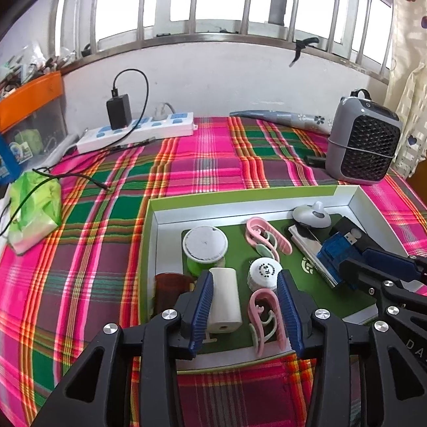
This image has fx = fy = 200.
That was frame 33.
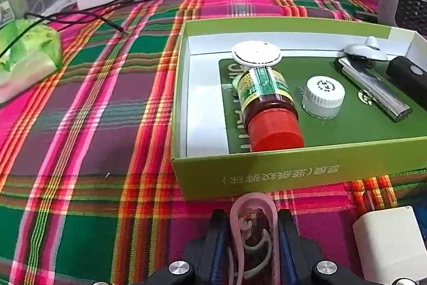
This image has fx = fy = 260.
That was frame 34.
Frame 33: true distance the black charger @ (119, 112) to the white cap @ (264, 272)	379 mm
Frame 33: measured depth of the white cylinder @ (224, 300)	120 mm
